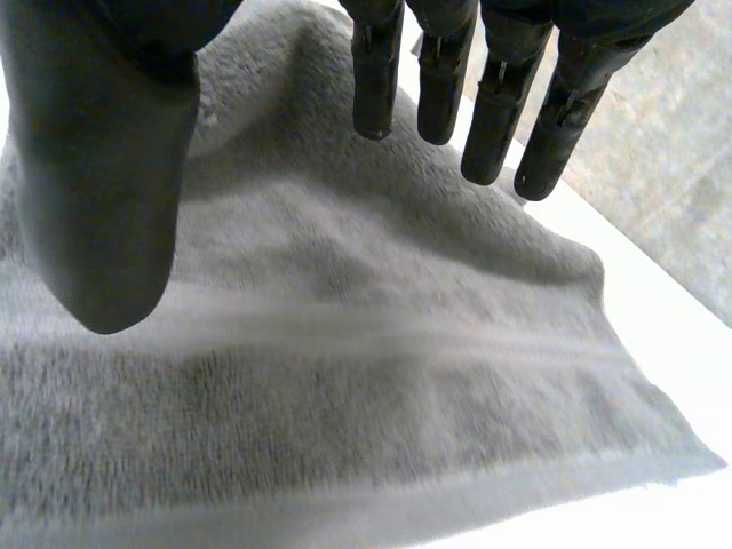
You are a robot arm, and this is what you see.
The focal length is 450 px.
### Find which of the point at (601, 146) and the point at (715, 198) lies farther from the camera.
The point at (601, 146)

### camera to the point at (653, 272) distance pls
24.2 inches

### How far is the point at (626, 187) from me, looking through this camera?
26.4 inches

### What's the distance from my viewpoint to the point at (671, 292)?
23.3 inches

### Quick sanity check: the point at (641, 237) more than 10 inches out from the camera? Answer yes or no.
Yes

